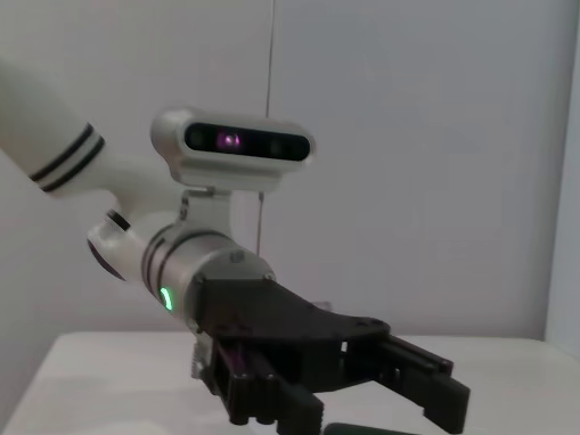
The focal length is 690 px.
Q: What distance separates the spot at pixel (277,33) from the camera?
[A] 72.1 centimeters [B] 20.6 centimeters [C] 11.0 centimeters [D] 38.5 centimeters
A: A
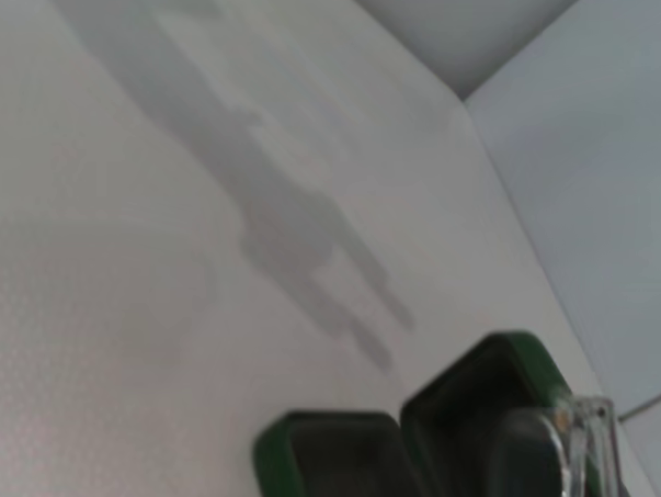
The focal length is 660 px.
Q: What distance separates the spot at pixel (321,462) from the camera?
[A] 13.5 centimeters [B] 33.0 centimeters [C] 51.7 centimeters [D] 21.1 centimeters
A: D
